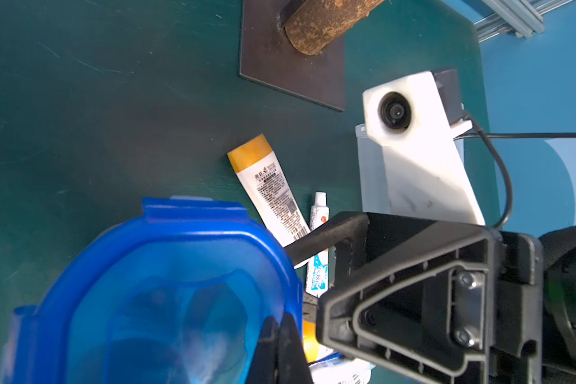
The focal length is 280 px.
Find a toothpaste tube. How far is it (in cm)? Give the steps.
Location: (254, 161)
Endpoints: (252, 201), (287, 182)
Size in the image = sqrt((287 - 252)**2 + (201 - 182)**2) = 40 px
Physical size ~ 3.5 cm
Distance = focal length * physical size / size in the image = 280 * 3.5 / 40 = 24.5 cm
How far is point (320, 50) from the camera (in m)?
0.304
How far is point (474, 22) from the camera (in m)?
0.584
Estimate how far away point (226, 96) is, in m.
0.252
